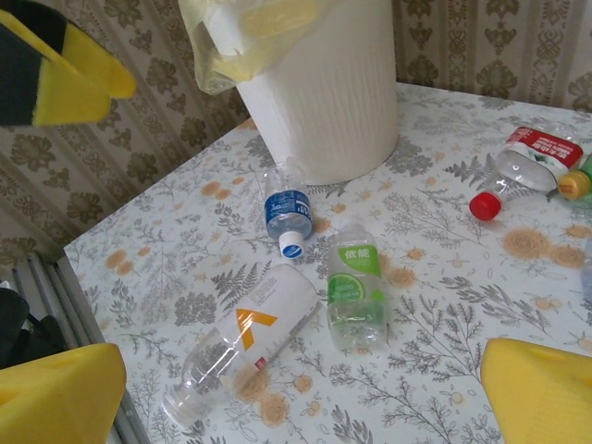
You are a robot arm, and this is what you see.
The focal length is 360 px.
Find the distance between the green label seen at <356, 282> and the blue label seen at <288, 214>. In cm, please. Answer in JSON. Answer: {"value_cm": 14.4}
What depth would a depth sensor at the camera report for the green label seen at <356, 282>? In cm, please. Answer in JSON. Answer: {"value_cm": 36.6}
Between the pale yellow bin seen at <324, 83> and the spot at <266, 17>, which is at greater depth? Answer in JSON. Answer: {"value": "pale yellow bin seen at <324, 83>"}
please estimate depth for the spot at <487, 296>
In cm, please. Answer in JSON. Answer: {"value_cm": 37.5}
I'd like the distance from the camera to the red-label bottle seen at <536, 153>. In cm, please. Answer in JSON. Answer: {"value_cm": 43.6}
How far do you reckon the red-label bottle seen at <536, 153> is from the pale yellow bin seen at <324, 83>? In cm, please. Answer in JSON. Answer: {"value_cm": 27.4}
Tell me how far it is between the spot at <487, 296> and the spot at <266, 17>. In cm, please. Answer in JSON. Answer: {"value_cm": 37.7}
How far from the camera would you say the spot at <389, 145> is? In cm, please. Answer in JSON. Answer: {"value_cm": 57.0}
